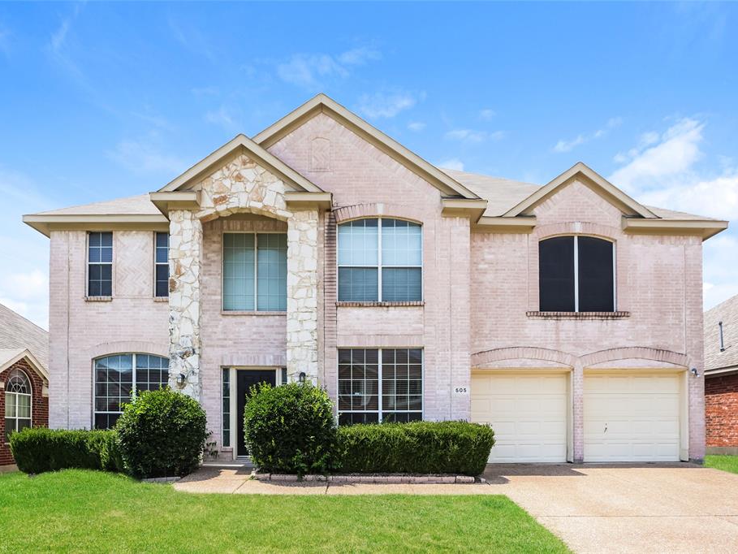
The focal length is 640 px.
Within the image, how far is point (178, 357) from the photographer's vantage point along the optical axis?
558 inches

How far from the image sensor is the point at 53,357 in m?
15.7

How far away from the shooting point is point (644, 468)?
1525 cm

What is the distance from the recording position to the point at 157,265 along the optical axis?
16.1 m

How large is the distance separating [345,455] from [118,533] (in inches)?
202

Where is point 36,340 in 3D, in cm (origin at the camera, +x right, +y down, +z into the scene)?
(-1278, 244, 2439)

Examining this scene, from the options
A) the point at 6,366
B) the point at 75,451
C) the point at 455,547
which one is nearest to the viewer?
the point at 455,547

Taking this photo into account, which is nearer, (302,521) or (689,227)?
(302,521)

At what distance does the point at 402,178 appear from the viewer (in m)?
15.1

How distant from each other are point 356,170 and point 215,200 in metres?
3.35

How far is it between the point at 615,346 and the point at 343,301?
6986mm

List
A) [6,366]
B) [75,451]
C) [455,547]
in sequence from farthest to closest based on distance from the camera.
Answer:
[6,366] → [75,451] → [455,547]

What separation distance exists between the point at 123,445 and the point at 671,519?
9905 mm

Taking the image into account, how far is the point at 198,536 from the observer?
8.68 m

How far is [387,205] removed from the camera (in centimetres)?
1498

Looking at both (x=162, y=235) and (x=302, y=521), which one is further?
(x=162, y=235)

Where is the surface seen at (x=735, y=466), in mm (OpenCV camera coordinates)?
(9030, 4664, 15826)

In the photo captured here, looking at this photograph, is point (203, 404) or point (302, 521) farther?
point (203, 404)

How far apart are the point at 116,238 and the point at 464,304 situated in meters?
8.84

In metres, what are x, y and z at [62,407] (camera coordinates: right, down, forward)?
(-7.53, 3.19, 15.59)

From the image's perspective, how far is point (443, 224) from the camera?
15.0 meters

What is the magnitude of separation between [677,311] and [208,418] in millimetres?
11942

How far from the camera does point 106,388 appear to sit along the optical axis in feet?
51.9
